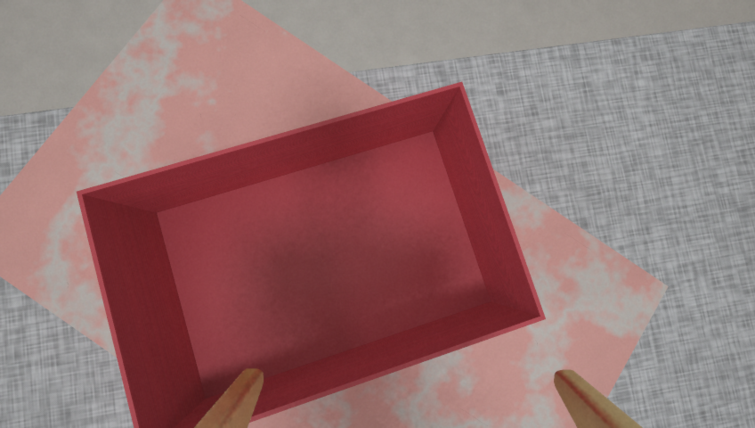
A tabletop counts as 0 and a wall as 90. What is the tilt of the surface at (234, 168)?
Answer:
90 degrees.
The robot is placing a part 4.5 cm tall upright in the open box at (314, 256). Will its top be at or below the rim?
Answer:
Yep.
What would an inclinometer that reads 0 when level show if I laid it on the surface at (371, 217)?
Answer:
0 degrees.
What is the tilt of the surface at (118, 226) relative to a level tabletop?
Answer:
90 degrees.
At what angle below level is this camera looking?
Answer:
82 degrees.
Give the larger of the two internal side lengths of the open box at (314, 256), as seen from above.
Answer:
23.0 cm.
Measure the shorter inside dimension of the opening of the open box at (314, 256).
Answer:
14.6 cm.
